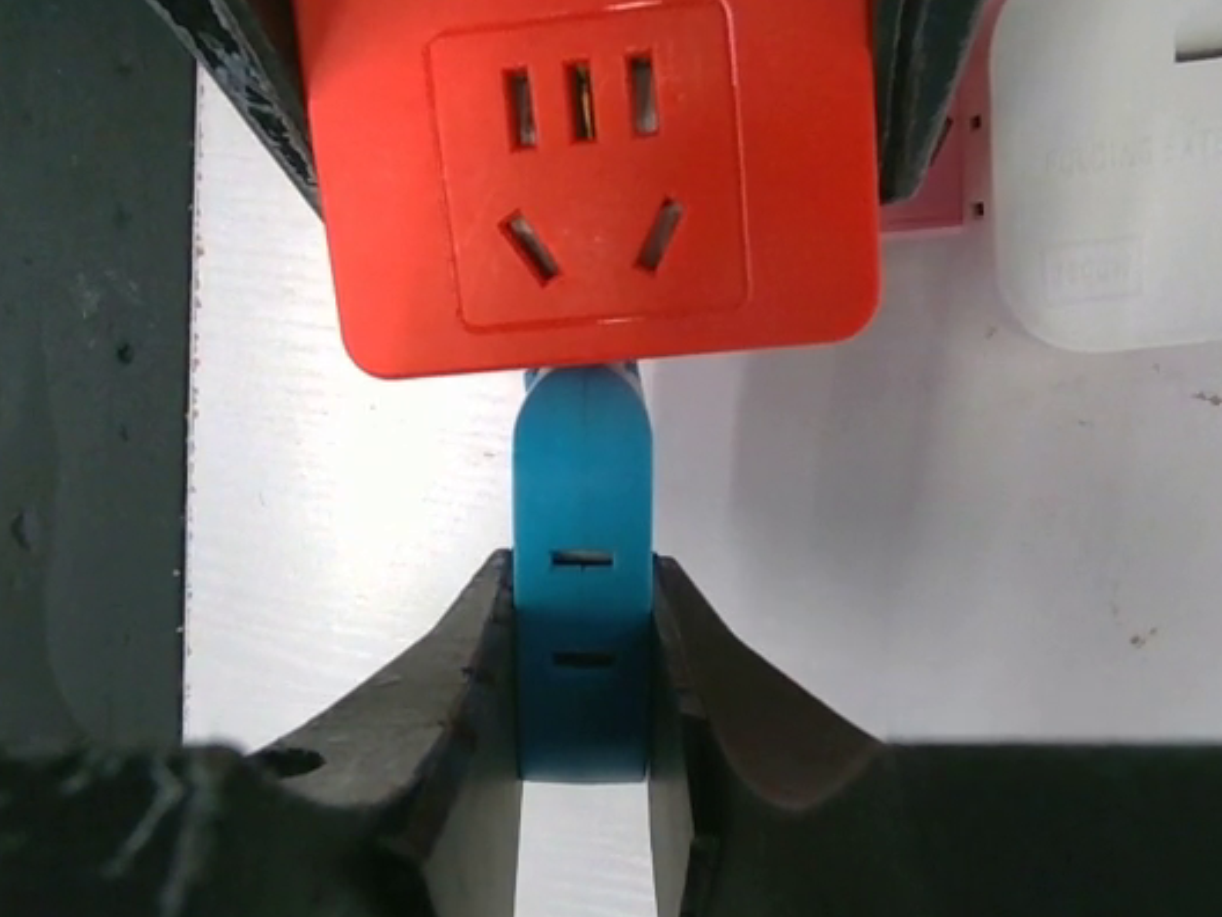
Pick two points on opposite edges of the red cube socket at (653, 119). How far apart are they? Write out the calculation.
Actual span: about 6.0 cm
Edges: (315, 135), (874, 109)
Span in the image = sqrt((874 - 315)^2 + (135 - 109)^2) = 560 px
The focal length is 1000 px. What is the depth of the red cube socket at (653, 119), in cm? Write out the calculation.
Depth = focal length * actual span / span in the image = 1000 * 6.0 / 560 = 10.7 cm
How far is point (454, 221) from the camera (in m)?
0.110
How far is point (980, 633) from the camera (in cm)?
21.0
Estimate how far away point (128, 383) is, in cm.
23.2
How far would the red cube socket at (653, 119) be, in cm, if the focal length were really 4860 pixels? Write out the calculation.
Depth = focal length * actual span / span in the image = 4860 * 6.0 / 560 = 52.1 cm
